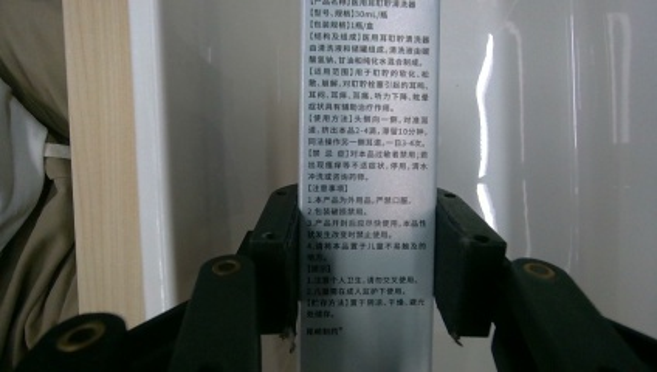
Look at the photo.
Q1. So how far is point x=481, y=163 from point x=144, y=332 in cm? Number only.
A1. 18.0

Q2. Taking point x=144, y=332 as the closer one, how much farther is point x=50, y=17 in cm? Number only.
A2. 22.3

Q3. Camera distance of point x=481, y=163 in cm? Number only.
A3. 19.0

